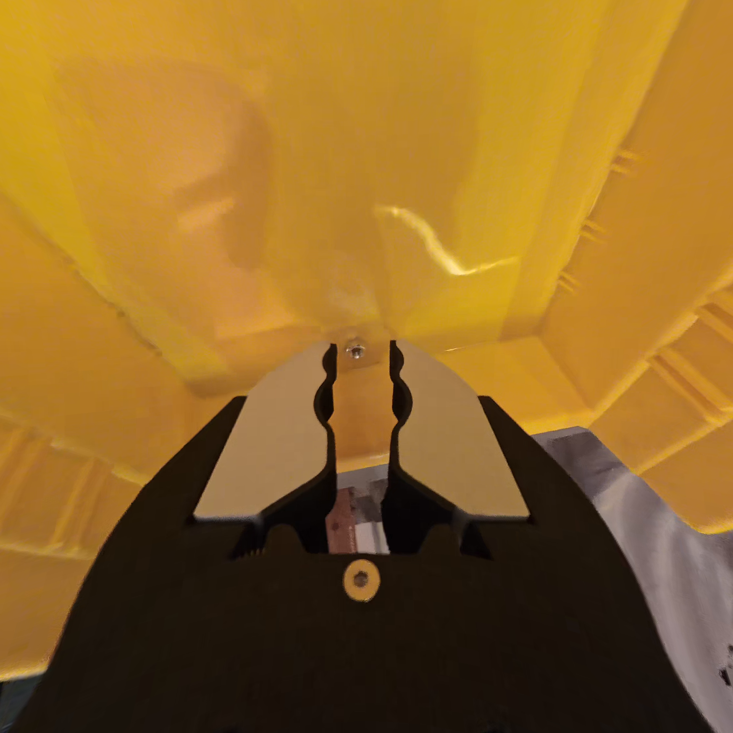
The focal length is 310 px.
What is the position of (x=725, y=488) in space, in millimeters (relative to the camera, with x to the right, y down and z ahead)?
(112, 38, 96)

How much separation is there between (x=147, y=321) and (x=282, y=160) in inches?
3.21

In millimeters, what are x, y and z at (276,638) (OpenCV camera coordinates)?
(-13, 38, 43)

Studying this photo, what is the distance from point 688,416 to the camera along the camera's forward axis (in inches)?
3.98

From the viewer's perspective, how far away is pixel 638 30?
0.079m

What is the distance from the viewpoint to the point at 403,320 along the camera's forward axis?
0.144 m

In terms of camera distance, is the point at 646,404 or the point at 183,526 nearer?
the point at 183,526

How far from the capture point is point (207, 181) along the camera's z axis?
0.294 feet

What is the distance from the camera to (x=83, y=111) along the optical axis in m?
0.075

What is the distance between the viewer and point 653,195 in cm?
9.4

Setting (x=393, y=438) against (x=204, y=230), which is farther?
(x=204, y=230)

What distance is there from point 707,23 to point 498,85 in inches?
1.83

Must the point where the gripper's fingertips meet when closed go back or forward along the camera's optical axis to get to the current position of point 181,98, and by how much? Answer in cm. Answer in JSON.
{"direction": "back", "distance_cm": 6.8}

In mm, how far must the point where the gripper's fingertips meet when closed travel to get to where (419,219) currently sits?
58

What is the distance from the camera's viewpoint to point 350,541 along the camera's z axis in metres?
2.115

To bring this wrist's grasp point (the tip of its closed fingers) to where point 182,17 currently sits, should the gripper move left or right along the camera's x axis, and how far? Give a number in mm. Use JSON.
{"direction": "left", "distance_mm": 38}

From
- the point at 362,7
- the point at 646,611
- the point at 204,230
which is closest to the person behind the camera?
the point at 646,611

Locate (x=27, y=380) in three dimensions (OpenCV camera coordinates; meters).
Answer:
(-0.092, 0.004, 0.084)

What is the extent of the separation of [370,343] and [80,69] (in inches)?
4.70

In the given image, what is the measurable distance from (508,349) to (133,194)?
0.165 m

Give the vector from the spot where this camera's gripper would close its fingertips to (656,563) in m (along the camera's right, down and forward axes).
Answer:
(0.295, 0.209, 0.168)

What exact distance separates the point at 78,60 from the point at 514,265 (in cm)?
14.2

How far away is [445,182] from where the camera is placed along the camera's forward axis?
10.1cm

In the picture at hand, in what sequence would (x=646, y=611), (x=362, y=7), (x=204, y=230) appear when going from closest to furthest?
(x=646, y=611) → (x=362, y=7) → (x=204, y=230)

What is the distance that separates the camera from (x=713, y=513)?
0.333 feet

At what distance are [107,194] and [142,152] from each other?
0.056 ft
